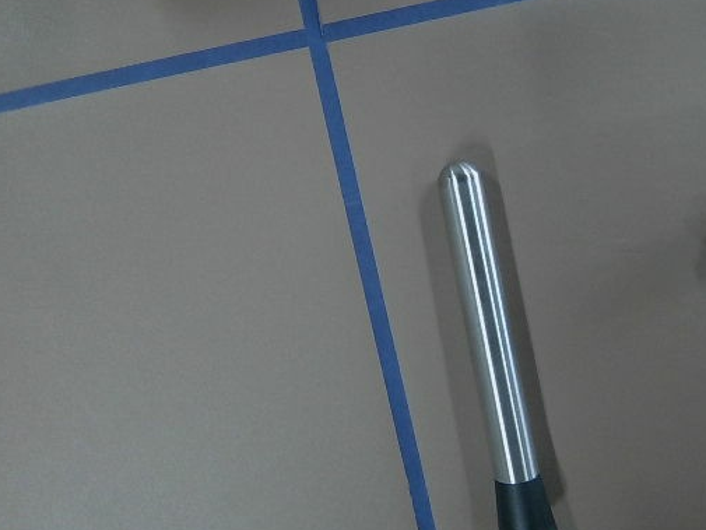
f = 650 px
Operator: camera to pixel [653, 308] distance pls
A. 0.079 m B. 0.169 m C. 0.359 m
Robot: C.
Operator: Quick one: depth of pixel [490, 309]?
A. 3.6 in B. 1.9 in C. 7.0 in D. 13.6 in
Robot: D.
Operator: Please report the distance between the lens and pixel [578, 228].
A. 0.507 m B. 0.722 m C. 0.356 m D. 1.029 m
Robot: C.
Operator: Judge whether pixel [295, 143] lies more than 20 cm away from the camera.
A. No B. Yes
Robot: B.
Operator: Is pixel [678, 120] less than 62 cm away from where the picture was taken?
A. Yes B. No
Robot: A.
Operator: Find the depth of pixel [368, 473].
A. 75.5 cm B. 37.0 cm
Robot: B.
